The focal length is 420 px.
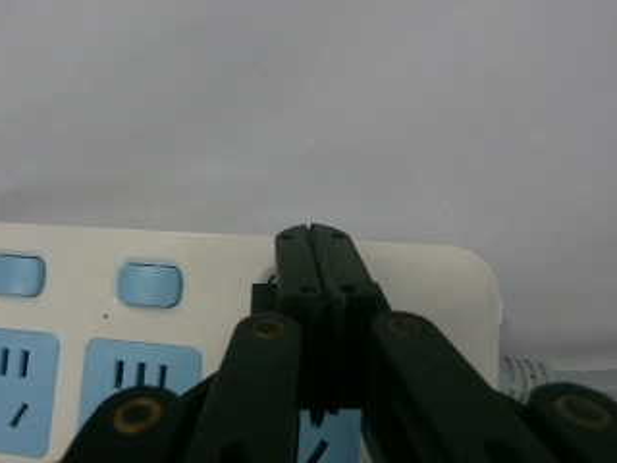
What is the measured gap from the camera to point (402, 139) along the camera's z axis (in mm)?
147

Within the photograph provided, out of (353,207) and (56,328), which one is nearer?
(56,328)

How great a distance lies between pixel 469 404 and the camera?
0.055m

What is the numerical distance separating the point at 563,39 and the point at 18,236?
18.9 centimetres

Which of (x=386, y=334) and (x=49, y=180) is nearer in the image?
(x=386, y=334)

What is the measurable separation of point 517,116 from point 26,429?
18.1 cm

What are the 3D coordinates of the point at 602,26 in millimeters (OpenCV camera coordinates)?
(99, -70, 149)

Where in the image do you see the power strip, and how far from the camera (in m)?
[60,319], 0.114 m

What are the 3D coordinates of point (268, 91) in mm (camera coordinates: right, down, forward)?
(-15, -51, 152)

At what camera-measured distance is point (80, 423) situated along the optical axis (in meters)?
0.110

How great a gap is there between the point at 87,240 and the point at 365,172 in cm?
9.2

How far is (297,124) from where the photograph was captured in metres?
0.150

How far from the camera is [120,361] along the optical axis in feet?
0.370

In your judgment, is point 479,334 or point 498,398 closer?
point 498,398

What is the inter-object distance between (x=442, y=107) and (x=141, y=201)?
112mm

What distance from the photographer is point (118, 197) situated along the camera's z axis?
0.492 ft

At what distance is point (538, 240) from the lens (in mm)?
141

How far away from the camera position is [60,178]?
0.499ft
